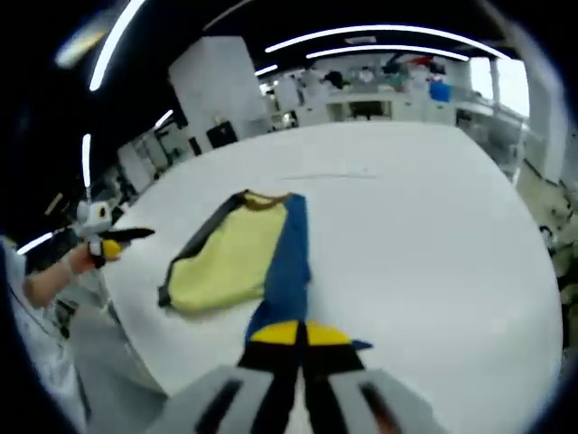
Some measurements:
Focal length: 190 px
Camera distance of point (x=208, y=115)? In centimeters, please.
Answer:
227.2cm
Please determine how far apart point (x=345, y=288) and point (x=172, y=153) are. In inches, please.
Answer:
260.4in
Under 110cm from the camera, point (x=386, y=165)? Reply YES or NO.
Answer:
YES
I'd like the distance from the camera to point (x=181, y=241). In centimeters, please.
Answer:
45.1cm
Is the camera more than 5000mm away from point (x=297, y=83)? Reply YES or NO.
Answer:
NO
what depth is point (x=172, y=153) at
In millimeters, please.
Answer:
4682mm
